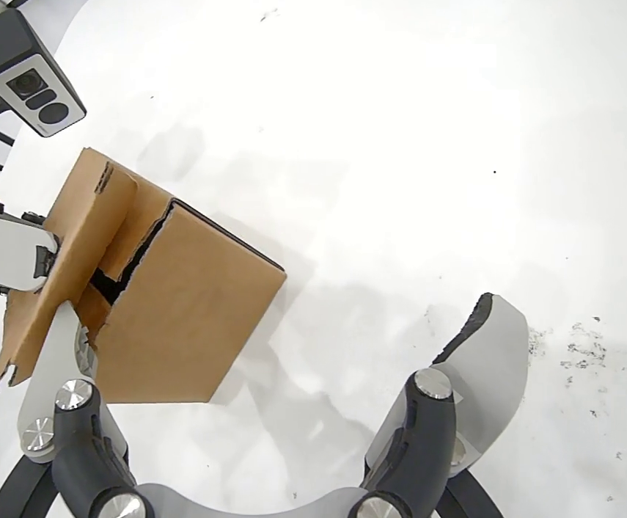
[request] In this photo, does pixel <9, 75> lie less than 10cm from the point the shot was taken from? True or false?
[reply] False
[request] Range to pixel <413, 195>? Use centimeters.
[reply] 16.4cm
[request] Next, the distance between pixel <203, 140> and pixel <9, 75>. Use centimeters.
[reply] 11.1cm
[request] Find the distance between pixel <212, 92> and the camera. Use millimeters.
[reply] 250mm
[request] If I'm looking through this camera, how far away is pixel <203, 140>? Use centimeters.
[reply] 23.9cm
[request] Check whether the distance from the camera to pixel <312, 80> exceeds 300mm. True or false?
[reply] False
